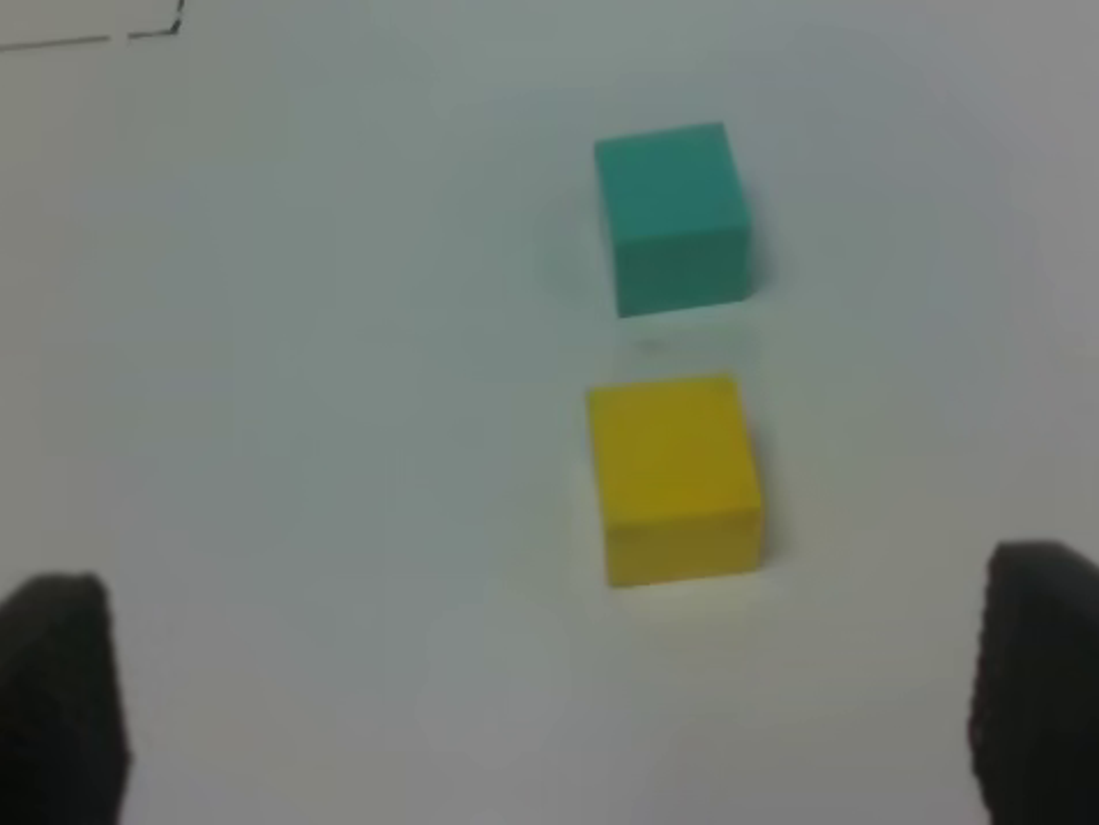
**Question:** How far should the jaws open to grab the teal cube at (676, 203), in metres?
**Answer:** 0.038 metres

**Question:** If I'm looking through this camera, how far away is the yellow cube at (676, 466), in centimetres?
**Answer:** 34.0 centimetres

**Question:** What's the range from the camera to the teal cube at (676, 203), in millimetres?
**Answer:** 383 millimetres

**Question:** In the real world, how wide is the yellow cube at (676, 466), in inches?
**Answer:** 1.5 inches

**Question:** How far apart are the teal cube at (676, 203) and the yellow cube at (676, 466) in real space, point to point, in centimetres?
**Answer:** 7.9 centimetres

